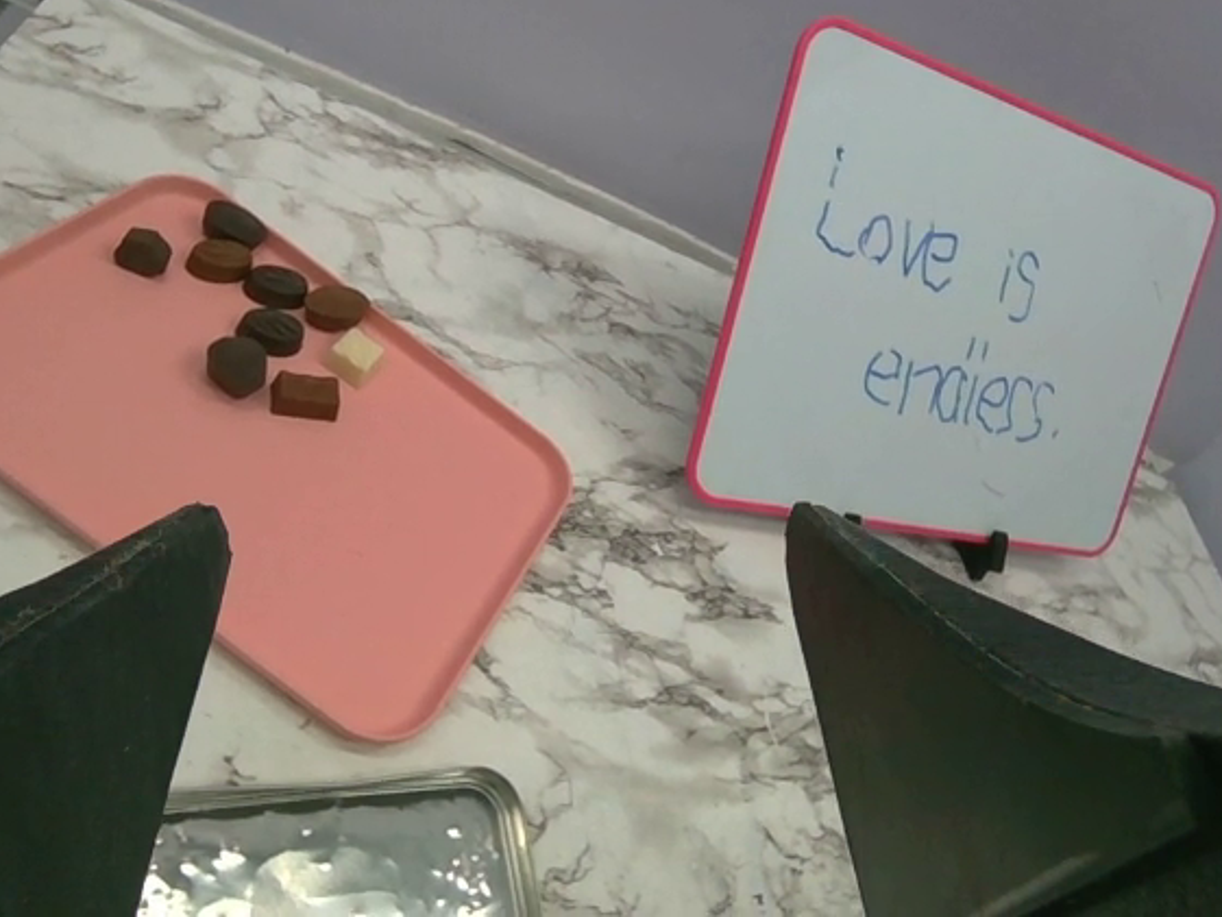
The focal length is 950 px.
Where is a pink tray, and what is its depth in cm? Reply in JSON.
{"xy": [388, 504], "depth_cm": 49.7}
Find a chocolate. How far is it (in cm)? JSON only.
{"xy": [306, 395], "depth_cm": 49.7}
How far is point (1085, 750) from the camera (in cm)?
6.8
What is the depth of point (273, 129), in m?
0.64
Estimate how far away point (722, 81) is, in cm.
71.8
